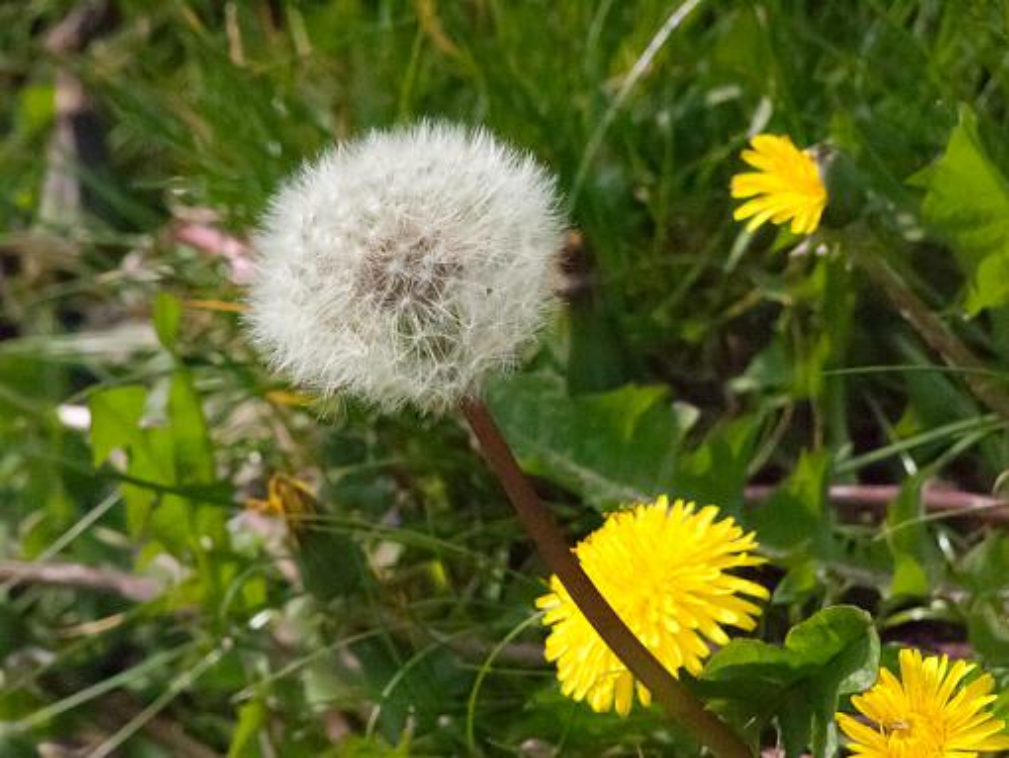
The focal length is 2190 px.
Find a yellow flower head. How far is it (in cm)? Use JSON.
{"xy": [651, 596], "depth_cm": 32.4}
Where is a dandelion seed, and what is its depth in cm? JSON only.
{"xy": [406, 266], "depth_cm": 31.3}
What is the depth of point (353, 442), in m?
0.450
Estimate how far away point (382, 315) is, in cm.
31.0
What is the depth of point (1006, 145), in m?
0.402
